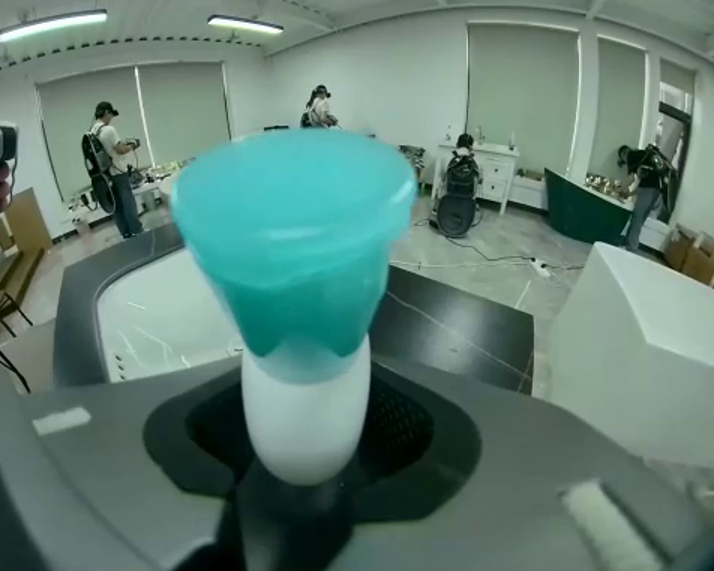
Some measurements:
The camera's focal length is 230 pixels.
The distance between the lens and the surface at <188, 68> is 2.24 m.
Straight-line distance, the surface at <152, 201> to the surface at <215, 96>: 2.52 m.
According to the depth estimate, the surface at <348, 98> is 3.18 m from the camera.
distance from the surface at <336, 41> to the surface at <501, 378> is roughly 4.91 m
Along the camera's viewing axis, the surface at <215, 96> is 2.96 m out.
